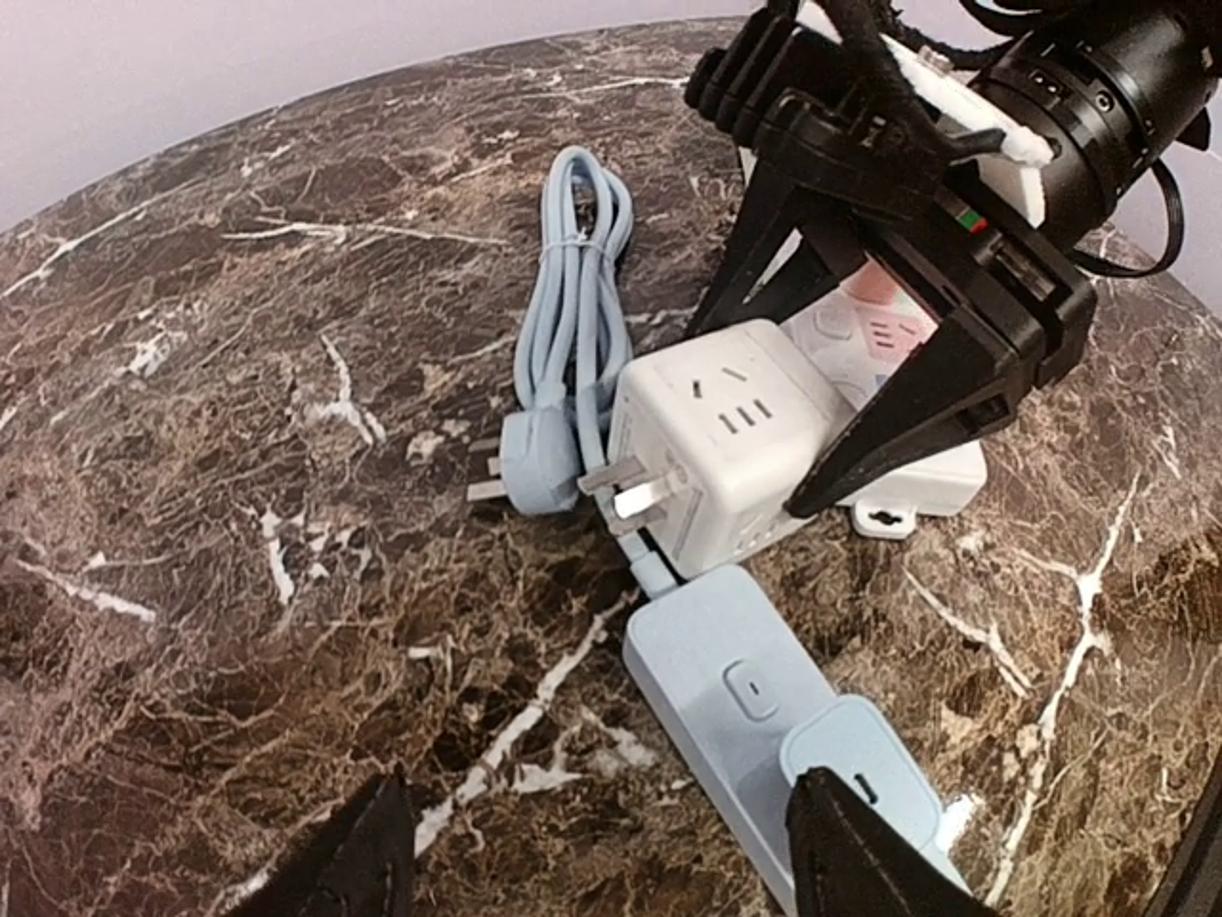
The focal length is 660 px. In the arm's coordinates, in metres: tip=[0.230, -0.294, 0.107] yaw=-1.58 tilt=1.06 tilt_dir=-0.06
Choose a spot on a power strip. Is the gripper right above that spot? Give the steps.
Power strip: pixel (739, 696)
Spot straight below the gripper: (578, 842)
Error right in the picture ~ 0.043 m
Error up in the picture ~ 0.038 m
Picture right, in the arm's axes = (cos(yaw), sin(yaw)) = (cos(-1.58), sin(-1.58)) = (-0.009, -1.000)
Picture up, in the arm's axes = (-sin(yaw), cos(yaw)) = (1.000, -0.009)
Move = error right * picture right + error up * picture up = 0.043 * (-0.009, -1.000) + 0.038 * (1.000, -0.009) = (0.038, -0.043) m
Target = tip + move = (0.230, -0.294) + (0.038, -0.043) = (0.268, -0.337) m
Distance to move = sqrt(0.038**2 + (-0.043)**2) = 0.057 m
Lined up (within 0.02 m)? 0.057 >= 0.02, so no
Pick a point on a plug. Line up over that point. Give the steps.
Plug: pixel (537, 463)
Spot straight below the gripper: (578, 842)
Error right in the picture ~ -0.016 m
Error up in the picture ~ 0.114 m
Picture right, in the arm's axes = (cos(yaw), sin(yaw)) = (cos(-1.58), sin(-1.58)) = (-0.009, -1.000)
Picture up, in the arm's axes = (-sin(yaw), cos(yaw)) = (1.000, -0.009)
Move = error right * picture right + error up * picture up = -0.016 * (-0.009, -1.000) + 0.114 * (1.000, -0.009) = (0.114, 0.015) m
Target = tip + move = (0.230, -0.294) + (0.114, 0.015) = (0.344, -0.279) m
Distance to move = sqrt(0.114**2 + 0.015**2) = 0.115 m
Lined up to begin with (within 0.02 m)? 0.115 >= 0.02, so no
